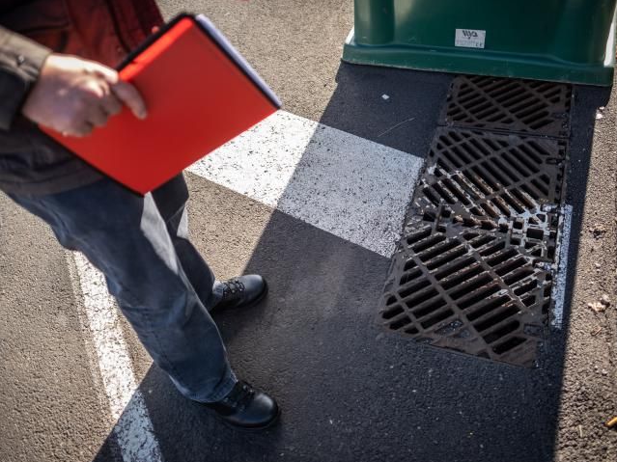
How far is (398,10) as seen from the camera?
11.7ft

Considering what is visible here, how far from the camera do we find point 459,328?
2555mm

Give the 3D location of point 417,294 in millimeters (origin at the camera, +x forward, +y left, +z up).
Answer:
(2691, -507, -296)

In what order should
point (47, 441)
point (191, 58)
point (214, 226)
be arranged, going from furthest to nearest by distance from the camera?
point (214, 226), point (47, 441), point (191, 58)

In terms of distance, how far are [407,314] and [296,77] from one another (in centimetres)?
197

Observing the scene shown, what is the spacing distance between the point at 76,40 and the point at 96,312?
1772 mm

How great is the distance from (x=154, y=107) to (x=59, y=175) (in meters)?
0.33

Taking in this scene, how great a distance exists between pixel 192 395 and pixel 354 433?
0.65 metres

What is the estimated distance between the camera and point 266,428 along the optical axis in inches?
93.1

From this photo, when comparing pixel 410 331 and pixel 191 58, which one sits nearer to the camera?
pixel 191 58

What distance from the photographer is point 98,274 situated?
307 centimetres

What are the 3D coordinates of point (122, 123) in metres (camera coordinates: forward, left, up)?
(1.41, 0.45, 0.26)

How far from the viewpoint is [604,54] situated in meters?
3.34

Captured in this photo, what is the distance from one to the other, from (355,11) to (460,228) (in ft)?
5.39

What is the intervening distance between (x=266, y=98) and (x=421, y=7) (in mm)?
2383

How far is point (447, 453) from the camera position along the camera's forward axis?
2210mm

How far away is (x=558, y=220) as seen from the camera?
2830 mm

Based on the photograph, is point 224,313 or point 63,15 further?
point 224,313

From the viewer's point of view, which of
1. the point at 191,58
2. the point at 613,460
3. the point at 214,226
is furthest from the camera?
the point at 214,226

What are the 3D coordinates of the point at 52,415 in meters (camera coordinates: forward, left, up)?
(2.61, 1.13, -0.81)

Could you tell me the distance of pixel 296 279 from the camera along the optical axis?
2.84 meters

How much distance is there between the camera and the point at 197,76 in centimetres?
139

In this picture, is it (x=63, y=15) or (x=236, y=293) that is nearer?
(x=63, y=15)
